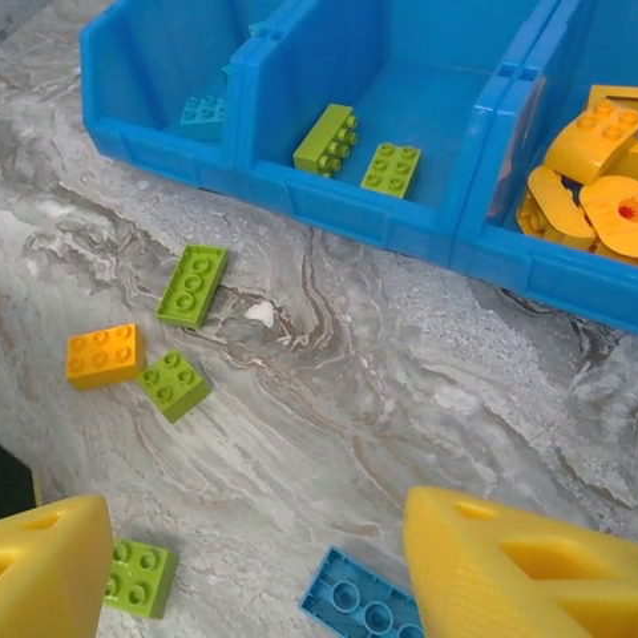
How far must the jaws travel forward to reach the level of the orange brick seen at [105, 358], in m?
about 0.220 metres
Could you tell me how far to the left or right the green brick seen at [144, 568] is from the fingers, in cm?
left: 5.4 centimetres
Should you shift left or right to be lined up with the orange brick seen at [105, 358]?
left
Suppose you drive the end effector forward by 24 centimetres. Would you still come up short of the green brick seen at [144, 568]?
no
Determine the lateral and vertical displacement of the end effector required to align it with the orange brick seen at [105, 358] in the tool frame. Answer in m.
left: 0.092 metres / down: 0.091 metres
